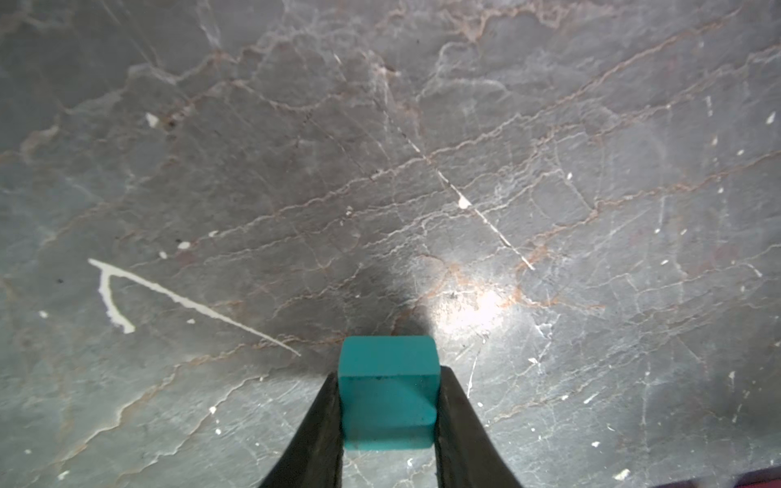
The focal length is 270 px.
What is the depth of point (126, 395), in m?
0.097
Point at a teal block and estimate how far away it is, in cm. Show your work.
Location: (389, 368)
Opposite edges: (339, 393), (438, 392)
Apparent size = √((438 - 339)² + (393 - 392)²) = 99 px
Physical size ≈ 2.9 cm
Distance from the camera = focal length × physical size / apparent size = 270 × 2.9 / 99 = 7.9 cm
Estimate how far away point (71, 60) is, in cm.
7.1
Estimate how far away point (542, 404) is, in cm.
11.6
